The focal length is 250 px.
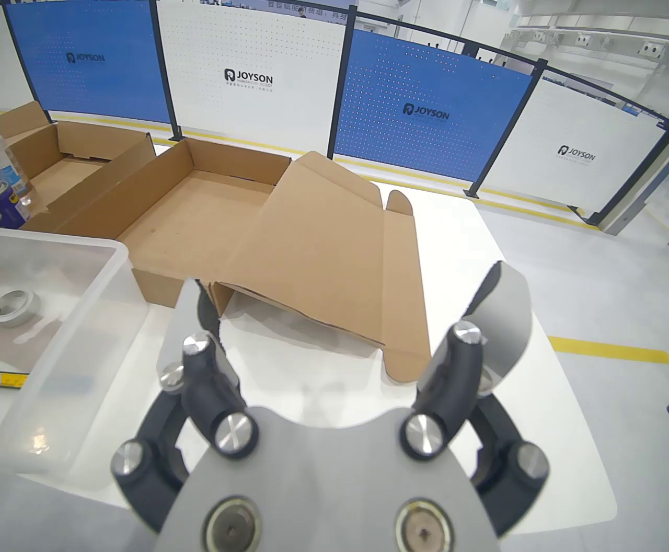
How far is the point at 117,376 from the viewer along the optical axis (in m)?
0.241

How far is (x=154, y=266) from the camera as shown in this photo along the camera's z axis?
1.097 feet

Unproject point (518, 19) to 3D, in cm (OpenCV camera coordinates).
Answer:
(163.4, -218.7, 199.1)

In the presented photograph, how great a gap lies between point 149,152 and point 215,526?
1.968 feet

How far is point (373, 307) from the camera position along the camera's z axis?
1.063ft

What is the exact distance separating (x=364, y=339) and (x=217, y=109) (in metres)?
2.649

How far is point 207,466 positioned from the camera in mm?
53

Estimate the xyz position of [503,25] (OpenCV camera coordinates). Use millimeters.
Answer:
(1455, -2064, 1964)

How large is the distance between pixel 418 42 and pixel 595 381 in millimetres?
2452

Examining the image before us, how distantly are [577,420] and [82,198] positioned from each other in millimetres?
726

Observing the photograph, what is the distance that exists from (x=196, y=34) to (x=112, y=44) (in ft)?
2.567

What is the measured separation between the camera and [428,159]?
2.320 m

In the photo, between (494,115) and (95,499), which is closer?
(95,499)

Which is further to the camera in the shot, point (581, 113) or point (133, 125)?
point (133, 125)

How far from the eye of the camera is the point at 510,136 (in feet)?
6.684

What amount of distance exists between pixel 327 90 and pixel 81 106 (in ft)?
8.092

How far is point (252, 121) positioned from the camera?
223.5 centimetres

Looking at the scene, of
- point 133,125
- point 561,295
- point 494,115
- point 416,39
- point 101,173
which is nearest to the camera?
point 101,173

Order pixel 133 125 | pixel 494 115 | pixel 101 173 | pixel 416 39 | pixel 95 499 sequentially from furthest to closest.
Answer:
pixel 133 125, pixel 494 115, pixel 416 39, pixel 101 173, pixel 95 499

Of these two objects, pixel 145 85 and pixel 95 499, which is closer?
pixel 95 499

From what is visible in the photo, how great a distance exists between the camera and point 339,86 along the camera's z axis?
6.488 feet

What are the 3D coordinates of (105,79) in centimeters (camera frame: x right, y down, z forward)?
(-206.0, -168.0, 203.7)

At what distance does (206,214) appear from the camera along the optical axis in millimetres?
422
